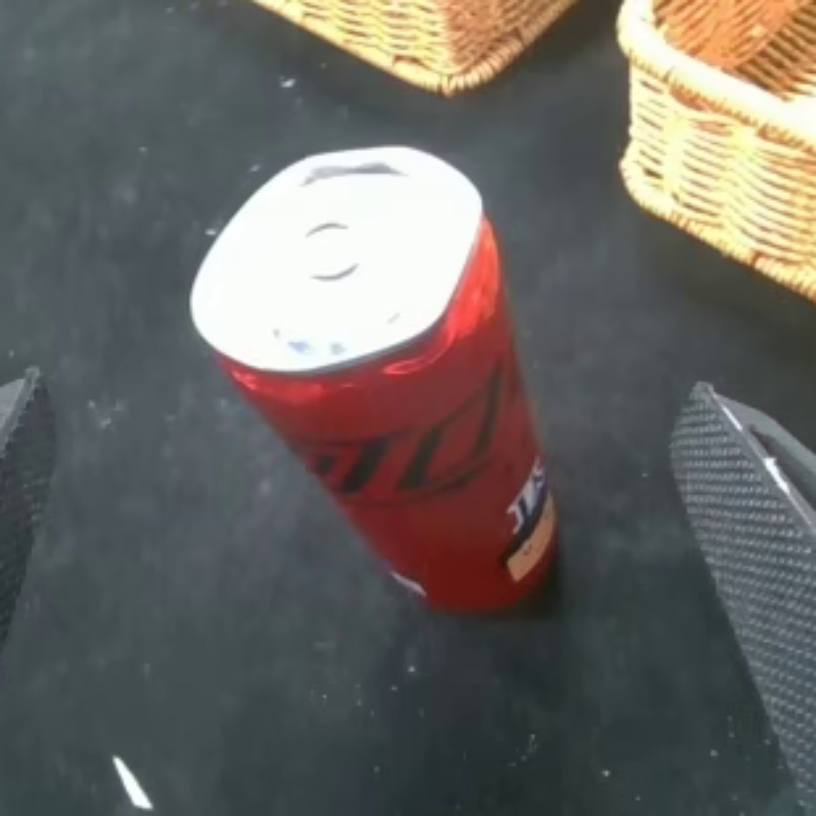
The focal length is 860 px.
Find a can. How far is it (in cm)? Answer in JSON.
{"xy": [348, 285], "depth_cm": 15.7}
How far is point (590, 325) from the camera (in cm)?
30.1
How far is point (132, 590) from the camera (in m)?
0.32
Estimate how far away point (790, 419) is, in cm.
26.3
